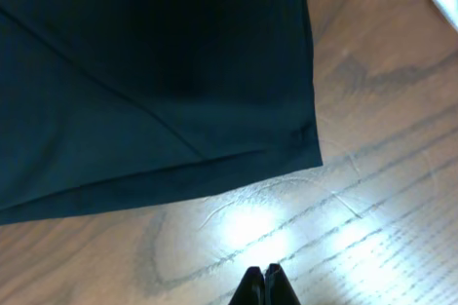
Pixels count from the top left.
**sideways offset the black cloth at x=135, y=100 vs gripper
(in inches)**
2.6 inches to the left

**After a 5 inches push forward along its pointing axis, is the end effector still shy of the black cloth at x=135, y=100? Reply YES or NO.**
NO

